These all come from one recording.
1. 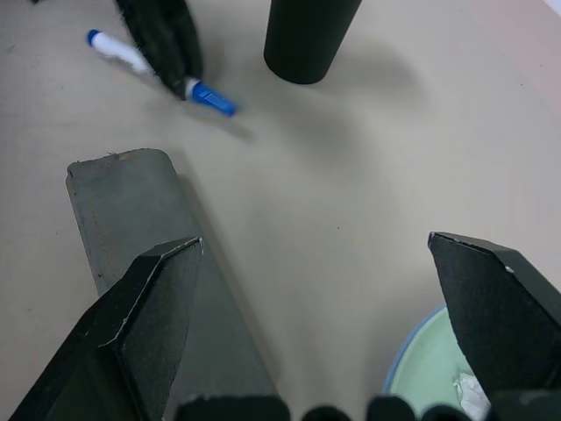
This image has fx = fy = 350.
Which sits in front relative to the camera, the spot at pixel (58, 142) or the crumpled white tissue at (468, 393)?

the crumpled white tissue at (468, 393)

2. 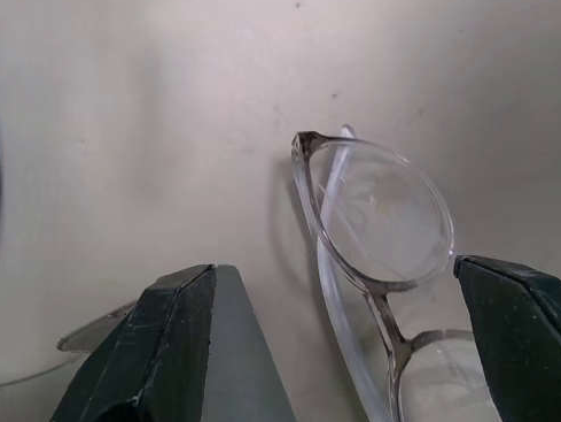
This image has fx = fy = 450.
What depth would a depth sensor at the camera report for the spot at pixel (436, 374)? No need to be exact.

12 centimetres

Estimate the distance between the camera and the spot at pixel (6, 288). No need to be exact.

16 centimetres

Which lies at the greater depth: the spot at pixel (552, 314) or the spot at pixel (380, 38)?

the spot at pixel (380, 38)

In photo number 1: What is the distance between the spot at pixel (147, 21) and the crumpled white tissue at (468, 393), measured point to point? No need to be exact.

27 centimetres

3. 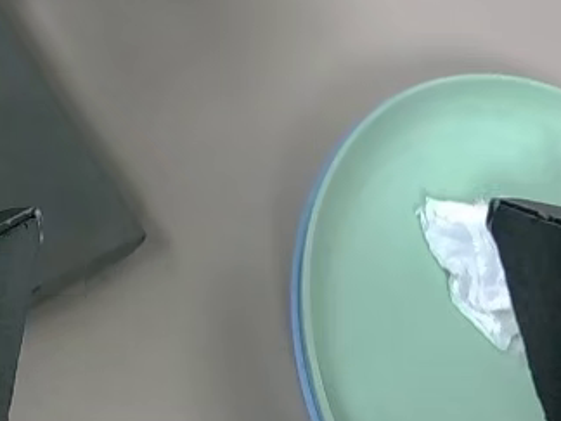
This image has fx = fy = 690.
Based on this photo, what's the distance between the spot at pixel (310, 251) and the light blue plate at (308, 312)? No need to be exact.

2 centimetres

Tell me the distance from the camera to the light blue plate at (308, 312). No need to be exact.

20 centimetres

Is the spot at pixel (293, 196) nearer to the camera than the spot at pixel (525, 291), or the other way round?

the spot at pixel (525, 291)

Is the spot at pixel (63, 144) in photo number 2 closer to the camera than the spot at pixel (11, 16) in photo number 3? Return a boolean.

true

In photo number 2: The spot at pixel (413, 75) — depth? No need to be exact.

15 centimetres

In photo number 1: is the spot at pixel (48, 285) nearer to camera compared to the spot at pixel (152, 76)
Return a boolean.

true

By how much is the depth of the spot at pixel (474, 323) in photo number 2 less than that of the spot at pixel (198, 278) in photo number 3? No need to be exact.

11 centimetres

